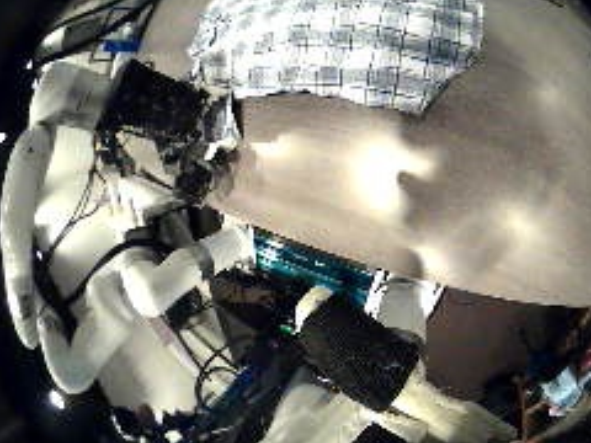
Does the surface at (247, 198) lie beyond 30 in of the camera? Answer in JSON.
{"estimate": false}
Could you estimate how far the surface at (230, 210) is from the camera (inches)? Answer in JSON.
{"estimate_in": 15.6}
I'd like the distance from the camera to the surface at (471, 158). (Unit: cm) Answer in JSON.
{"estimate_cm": 14.9}
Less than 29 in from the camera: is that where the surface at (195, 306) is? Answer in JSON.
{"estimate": false}
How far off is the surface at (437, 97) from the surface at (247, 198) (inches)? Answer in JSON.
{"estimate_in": 13.4}
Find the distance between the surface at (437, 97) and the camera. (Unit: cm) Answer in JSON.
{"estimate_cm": 14.9}
